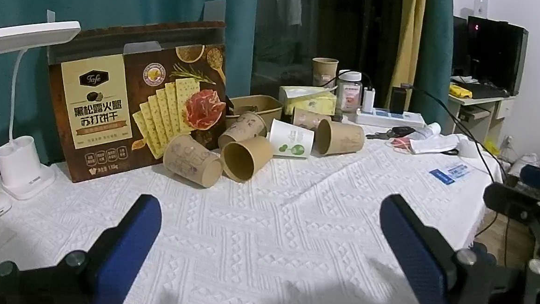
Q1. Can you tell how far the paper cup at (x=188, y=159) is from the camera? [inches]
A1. Close to 17.5 inches.

